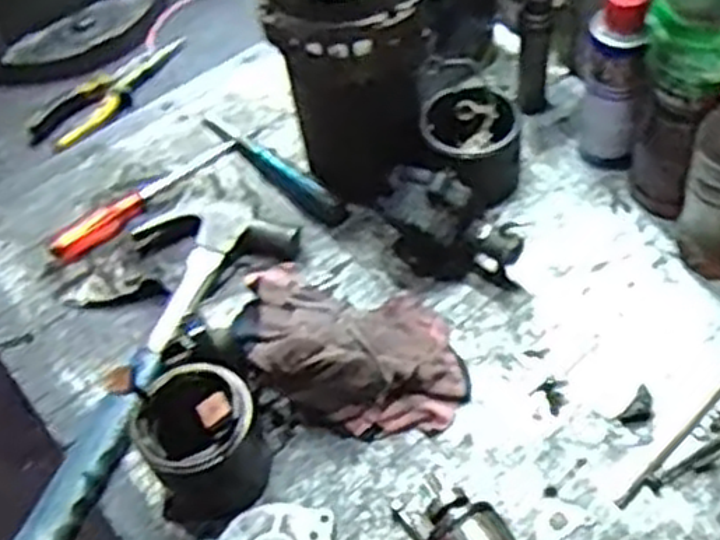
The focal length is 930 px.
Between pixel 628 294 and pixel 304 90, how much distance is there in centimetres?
31.5

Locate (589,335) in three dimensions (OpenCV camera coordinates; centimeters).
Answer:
(18.2, 5.1, 72.9)

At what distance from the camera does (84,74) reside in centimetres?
102.9

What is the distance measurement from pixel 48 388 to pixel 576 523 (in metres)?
0.424

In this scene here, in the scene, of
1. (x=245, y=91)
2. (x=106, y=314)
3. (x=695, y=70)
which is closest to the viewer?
(x=695, y=70)

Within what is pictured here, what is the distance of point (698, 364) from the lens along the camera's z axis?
699 mm

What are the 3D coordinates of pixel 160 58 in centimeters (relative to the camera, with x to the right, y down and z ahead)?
(-21.7, -23.1, 104.0)

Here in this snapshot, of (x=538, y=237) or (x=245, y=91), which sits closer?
(x=538, y=237)

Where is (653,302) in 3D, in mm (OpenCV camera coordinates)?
(238, 27, 742)

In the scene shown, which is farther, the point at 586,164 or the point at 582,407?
the point at 586,164

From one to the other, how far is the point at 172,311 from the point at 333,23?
26.3 cm

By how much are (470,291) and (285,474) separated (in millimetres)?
213

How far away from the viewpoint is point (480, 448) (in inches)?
26.85

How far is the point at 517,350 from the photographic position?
2.404 ft

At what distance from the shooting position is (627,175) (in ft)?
2.697

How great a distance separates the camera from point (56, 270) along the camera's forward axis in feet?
2.709

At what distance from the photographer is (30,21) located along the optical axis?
101.1 cm

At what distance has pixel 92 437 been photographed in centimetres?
70.6

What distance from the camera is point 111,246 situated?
0.825 m

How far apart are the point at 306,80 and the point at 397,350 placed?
23.2 cm

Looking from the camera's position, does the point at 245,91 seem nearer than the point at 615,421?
No

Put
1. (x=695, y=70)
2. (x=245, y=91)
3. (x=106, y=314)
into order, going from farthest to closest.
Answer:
(x=245, y=91) → (x=106, y=314) → (x=695, y=70)

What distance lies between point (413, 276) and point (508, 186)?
127 millimetres
